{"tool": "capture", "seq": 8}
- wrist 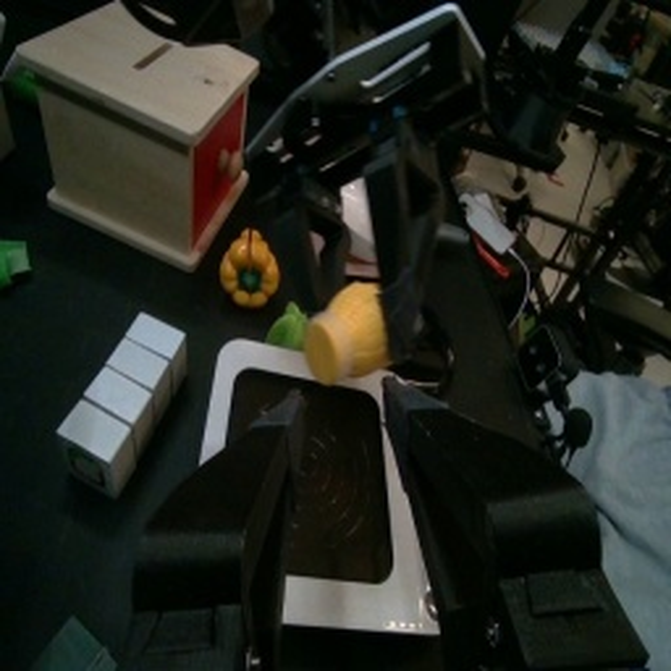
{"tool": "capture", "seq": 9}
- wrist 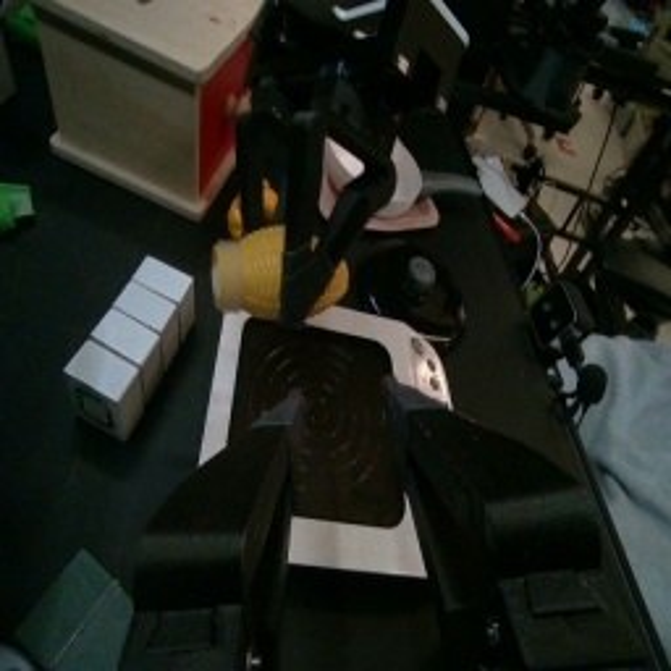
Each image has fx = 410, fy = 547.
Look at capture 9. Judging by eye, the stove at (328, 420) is 11 in from the camera.
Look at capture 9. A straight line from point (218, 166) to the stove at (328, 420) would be 10 in long.
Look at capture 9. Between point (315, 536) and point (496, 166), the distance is 39 in.
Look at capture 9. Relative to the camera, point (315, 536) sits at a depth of 9 in.
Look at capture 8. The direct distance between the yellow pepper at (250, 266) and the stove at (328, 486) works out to 7 in.
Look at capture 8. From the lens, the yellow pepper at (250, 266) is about 15 in away.
